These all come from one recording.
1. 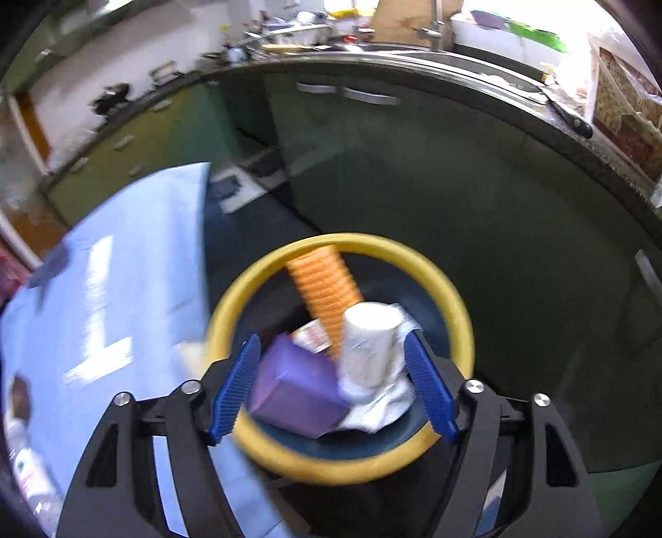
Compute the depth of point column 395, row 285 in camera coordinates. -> 10.7 inches.
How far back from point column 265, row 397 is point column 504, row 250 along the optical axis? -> 7.4 inches.
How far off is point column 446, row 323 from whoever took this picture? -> 8.4 inches.
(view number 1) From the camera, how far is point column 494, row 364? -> 23.6 inches.
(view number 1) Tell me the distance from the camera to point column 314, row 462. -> 5.9 inches.
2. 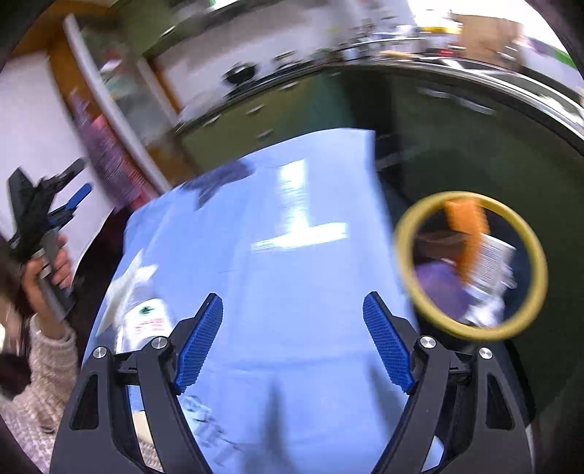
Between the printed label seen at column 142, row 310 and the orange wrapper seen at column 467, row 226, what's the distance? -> 17.2 inches.
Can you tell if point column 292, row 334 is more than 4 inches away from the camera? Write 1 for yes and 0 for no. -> 1
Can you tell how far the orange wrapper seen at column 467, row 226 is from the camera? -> 9.5 inches.
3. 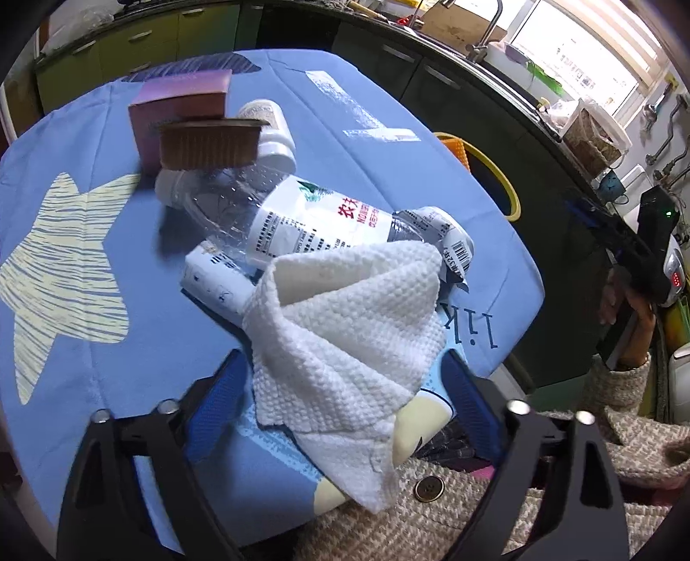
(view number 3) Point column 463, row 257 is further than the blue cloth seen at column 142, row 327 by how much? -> 1.8 inches.
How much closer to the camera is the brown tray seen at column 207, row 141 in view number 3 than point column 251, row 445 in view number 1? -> 1.8 inches.
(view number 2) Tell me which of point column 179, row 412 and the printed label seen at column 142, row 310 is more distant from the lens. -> The printed label seen at column 142, row 310.
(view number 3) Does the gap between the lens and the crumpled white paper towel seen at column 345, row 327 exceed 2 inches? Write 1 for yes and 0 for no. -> 1
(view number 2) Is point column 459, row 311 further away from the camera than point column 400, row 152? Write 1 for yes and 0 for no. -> 0
